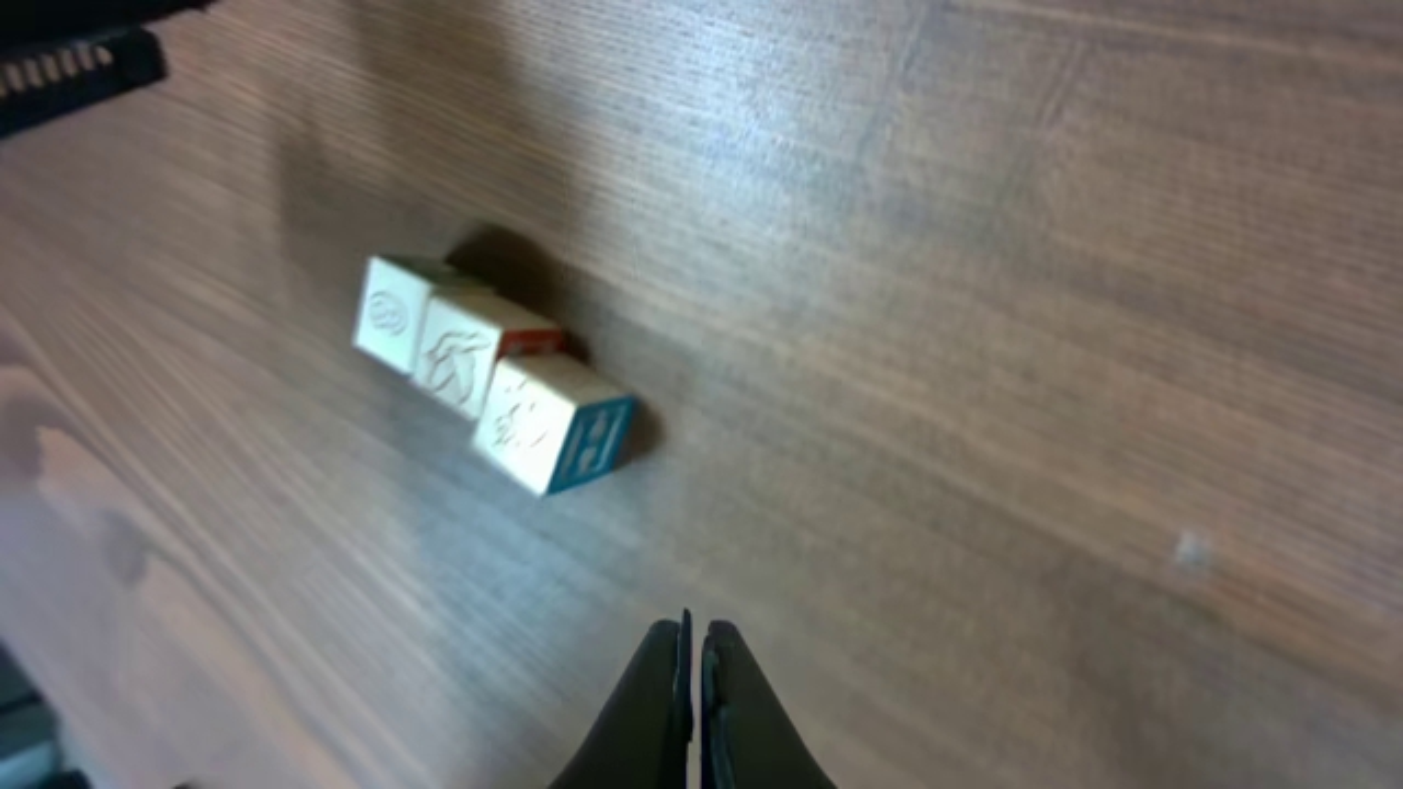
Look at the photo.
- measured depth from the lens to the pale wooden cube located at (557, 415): 19.3 centimetres.
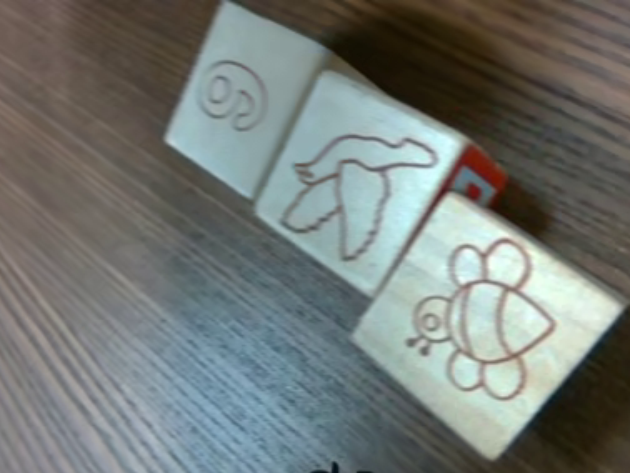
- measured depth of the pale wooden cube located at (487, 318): 7.9 centimetres.
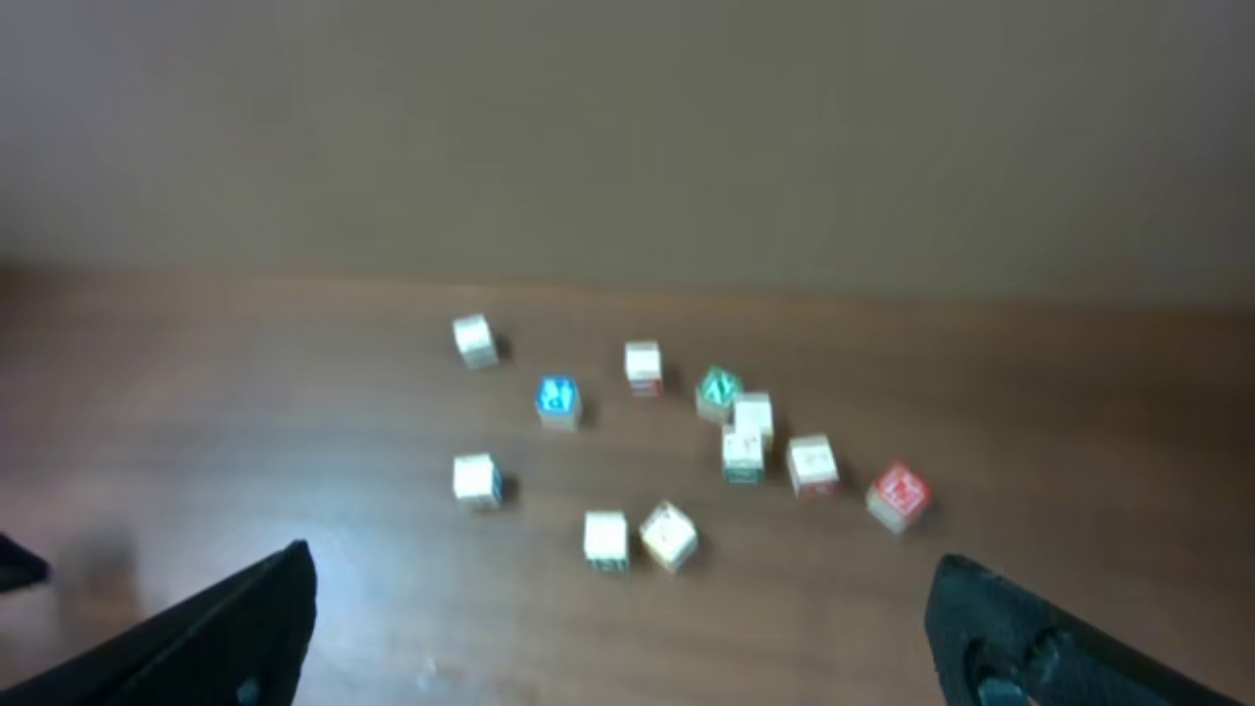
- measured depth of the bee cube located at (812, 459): 48.8 centimetres.
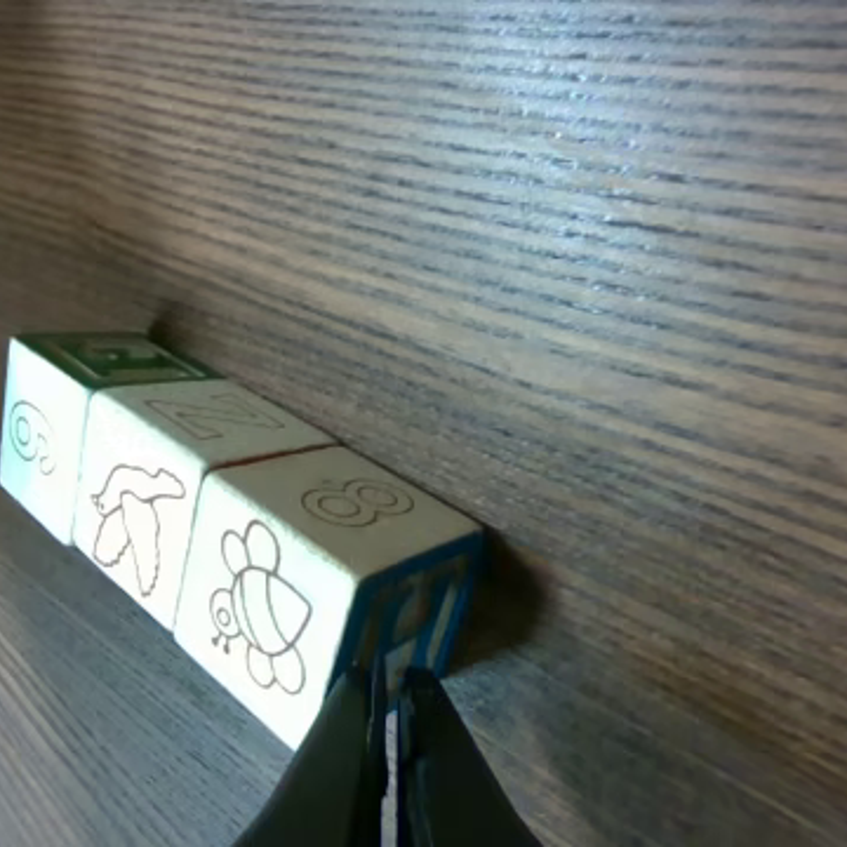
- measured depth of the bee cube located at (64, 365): 12.9 centimetres.
